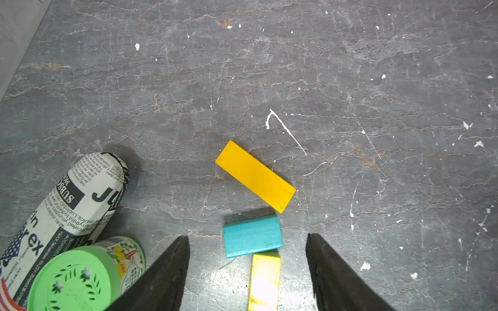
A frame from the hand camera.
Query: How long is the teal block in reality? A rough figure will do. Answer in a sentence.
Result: It's about 6 cm long.
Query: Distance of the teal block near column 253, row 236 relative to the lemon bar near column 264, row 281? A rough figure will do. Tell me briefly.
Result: Close to 4 cm.
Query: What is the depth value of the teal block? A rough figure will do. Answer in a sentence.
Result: It's about 19 cm away.
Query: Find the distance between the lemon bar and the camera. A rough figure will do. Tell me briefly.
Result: Maybe 18 cm.
